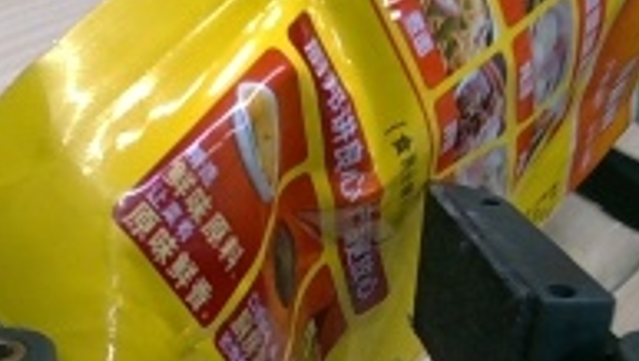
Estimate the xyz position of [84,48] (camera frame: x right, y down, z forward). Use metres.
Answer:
(-0.026, -0.015, 0.080)

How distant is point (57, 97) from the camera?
7.8cm

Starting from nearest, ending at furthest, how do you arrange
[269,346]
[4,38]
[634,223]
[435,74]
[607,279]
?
1. [269,346]
2. [435,74]
3. [634,223]
4. [607,279]
5. [4,38]

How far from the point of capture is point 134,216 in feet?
0.27

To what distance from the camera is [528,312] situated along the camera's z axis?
0.08m

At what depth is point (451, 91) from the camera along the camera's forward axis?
11.2cm

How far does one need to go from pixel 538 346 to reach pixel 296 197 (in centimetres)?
3.7

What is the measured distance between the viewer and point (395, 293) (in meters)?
0.13

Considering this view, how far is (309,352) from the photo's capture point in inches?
4.31

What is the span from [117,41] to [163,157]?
0.047 feet

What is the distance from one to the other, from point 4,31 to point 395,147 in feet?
0.79

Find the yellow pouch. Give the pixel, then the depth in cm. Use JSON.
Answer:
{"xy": [342, 127], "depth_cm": 11.2}

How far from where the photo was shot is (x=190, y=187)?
8.5 cm

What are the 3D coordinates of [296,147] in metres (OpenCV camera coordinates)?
(-0.003, -0.004, 0.099)

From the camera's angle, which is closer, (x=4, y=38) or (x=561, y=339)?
(x=561, y=339)

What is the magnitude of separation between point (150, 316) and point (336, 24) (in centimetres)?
4.5

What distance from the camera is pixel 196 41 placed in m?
0.09

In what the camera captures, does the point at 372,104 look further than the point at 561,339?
Yes
